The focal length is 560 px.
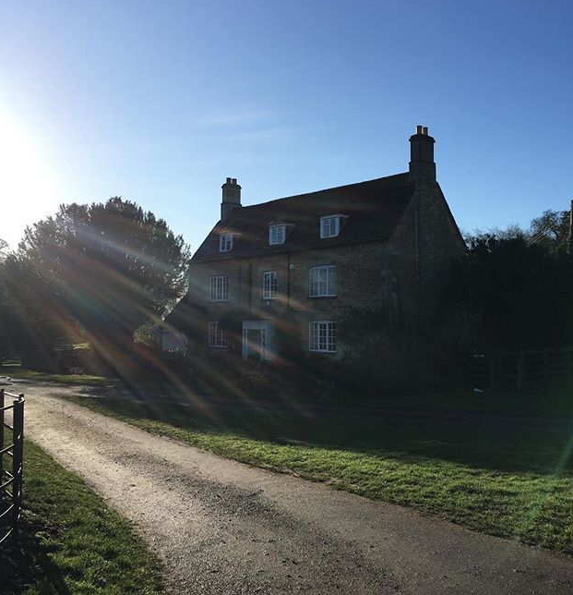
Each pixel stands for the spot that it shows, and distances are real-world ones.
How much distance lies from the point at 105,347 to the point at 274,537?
3273cm

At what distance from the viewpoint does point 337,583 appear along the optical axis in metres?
5.46

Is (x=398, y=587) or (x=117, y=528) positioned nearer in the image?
(x=398, y=587)

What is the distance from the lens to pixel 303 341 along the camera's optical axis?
3063 cm

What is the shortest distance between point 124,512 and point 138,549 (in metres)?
1.59

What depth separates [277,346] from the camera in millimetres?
31603

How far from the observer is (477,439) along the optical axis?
12.7 meters

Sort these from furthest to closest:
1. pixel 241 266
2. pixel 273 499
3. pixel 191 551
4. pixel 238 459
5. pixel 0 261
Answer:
1. pixel 0 261
2. pixel 241 266
3. pixel 238 459
4. pixel 273 499
5. pixel 191 551

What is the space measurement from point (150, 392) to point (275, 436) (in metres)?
12.1

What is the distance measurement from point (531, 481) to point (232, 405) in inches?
479

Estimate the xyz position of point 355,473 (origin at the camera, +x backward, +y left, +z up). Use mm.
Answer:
(-9495, -1167, -2964)

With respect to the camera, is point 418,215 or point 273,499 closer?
point 273,499

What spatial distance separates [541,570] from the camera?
5652 millimetres

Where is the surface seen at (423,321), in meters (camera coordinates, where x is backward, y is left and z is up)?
(-28.82, -7.04, -1.25)

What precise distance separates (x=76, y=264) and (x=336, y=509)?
32214 millimetres

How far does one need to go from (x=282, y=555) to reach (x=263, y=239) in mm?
29236

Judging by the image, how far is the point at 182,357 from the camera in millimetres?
28740

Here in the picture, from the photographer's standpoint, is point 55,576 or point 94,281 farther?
point 94,281

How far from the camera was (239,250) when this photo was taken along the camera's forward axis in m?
35.5

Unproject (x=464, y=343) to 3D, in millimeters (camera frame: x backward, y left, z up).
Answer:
(-26436, -8366, -2144)

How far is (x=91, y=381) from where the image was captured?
1200 inches

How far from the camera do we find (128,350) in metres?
36.6

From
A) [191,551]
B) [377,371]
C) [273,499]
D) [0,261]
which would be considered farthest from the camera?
[0,261]
